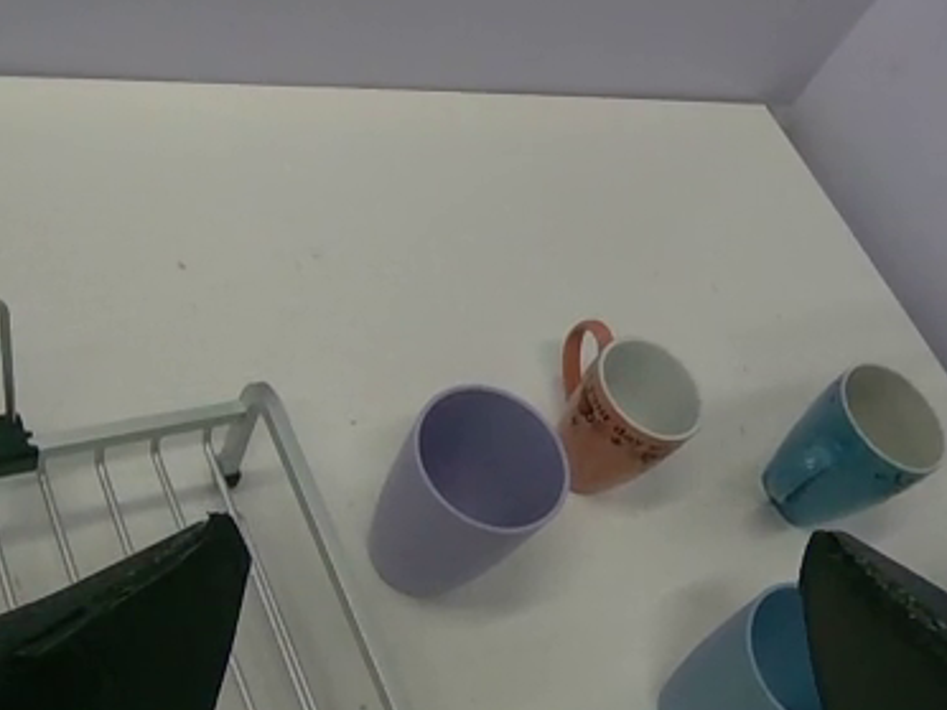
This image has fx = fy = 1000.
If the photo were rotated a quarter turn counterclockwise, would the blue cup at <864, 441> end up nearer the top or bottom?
top
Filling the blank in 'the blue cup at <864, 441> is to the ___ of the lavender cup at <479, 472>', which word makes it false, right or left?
left
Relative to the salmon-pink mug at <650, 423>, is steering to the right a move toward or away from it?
toward
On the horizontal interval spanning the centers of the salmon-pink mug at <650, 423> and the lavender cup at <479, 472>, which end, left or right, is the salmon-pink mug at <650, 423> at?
right
